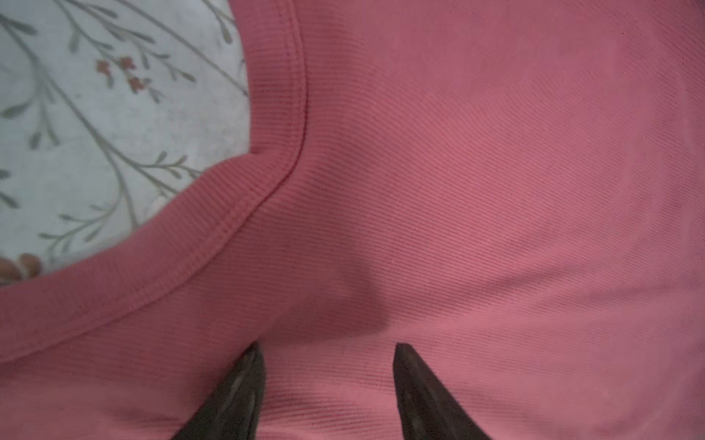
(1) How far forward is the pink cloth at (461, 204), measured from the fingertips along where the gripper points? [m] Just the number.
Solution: 0.028
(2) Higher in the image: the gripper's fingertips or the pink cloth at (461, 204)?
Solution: the pink cloth at (461, 204)
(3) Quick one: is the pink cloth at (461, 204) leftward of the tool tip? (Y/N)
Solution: N
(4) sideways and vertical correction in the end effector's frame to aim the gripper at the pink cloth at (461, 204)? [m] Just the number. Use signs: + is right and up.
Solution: [0.052, 0.048]
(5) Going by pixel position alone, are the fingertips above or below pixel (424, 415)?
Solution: above
